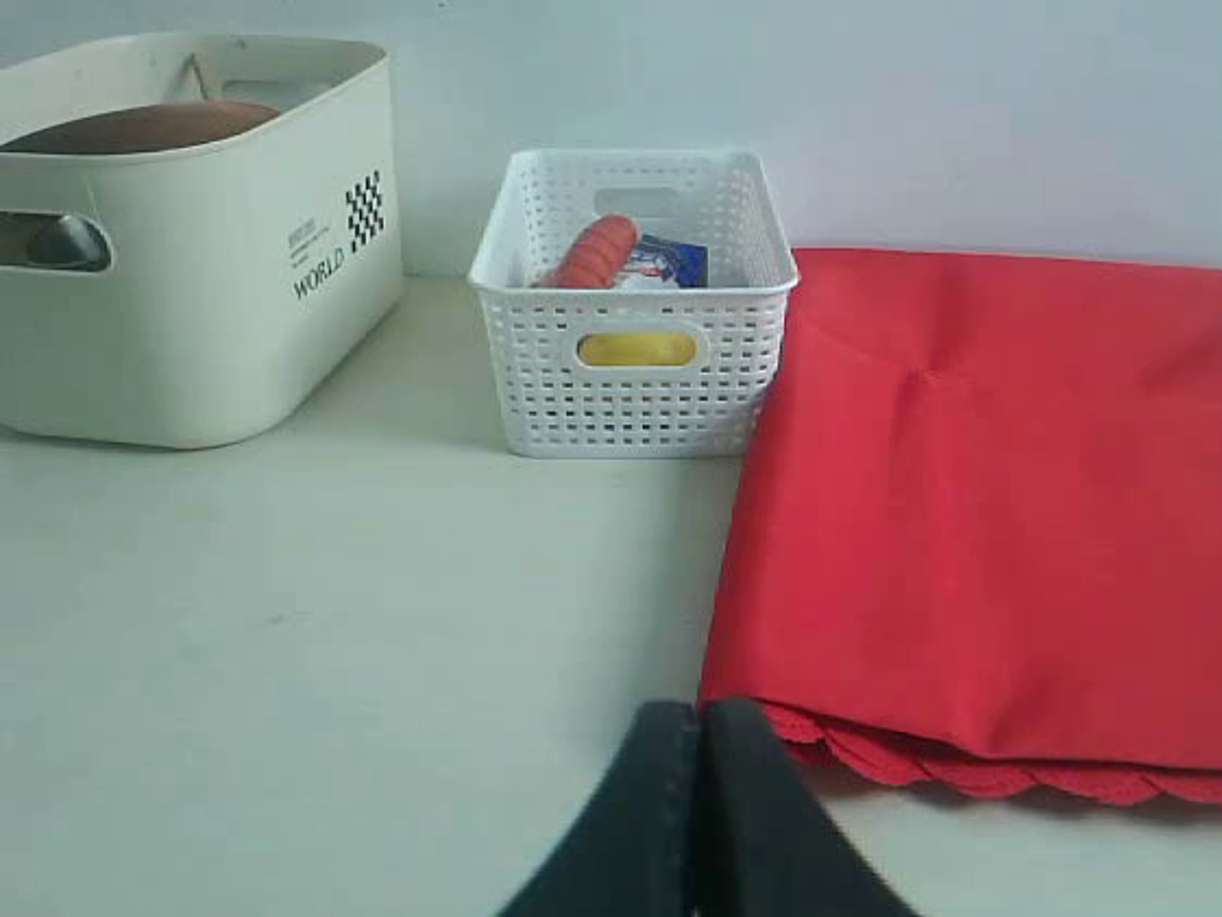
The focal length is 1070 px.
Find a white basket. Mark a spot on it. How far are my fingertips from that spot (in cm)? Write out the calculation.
Where the fingertips would meet: pixel (706, 782), depth ≈ 12.0 cm
White basket: pixel (569, 408), depth ≈ 49.6 cm
Ahead = object depth − fingertip depth = 49.6 − 12.0 = 37.6 cm
Right of the fingertips ≈ -5.8 cm
Down from the fingertips ≈ -6.7 cm
Distance = √(ahead² + right² + down²) = √(37.6² + (-5.8)² + (-6.7)²) = 38.6 cm
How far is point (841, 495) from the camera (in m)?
0.455
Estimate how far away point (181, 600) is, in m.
0.415
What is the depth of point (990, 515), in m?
0.458
